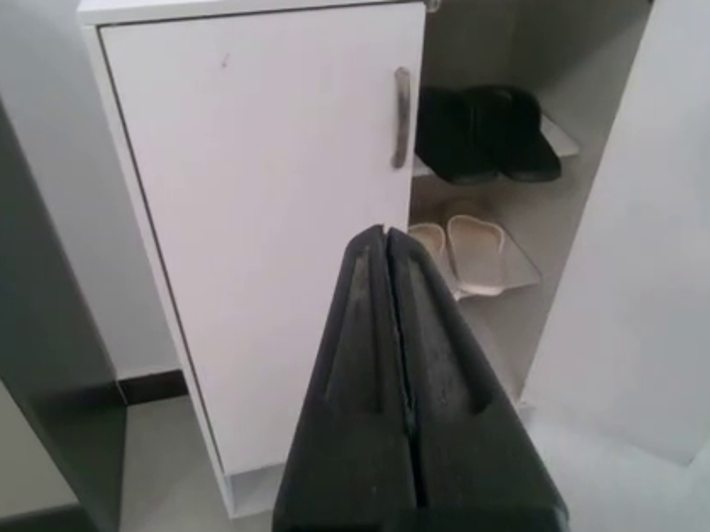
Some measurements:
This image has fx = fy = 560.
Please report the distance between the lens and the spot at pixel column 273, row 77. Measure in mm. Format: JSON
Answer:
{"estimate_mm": 421}
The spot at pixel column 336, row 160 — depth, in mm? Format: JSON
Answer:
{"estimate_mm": 479}
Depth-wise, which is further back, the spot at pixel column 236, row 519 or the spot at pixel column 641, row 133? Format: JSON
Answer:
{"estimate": "spot at pixel column 236, row 519"}
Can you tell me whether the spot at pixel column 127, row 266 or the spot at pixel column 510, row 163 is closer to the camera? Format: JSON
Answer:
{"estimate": "spot at pixel column 510, row 163"}
